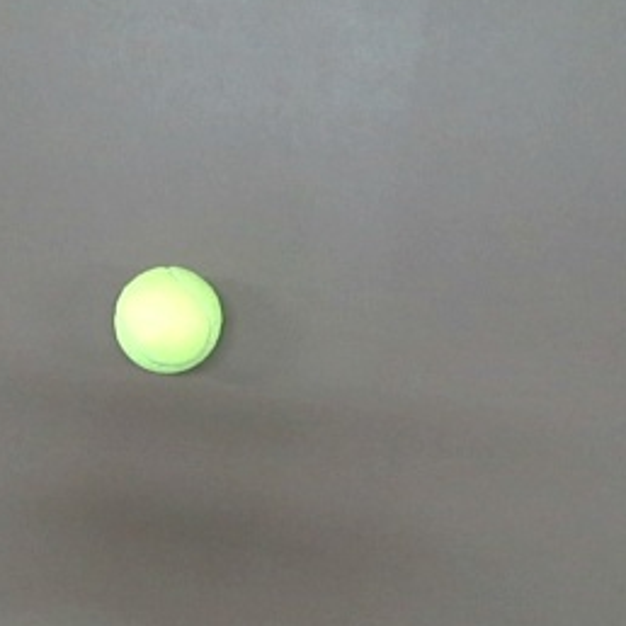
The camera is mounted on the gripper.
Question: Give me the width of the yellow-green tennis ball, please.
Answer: About 0.065 metres.

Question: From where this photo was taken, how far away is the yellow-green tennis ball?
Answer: About 0.562 metres.

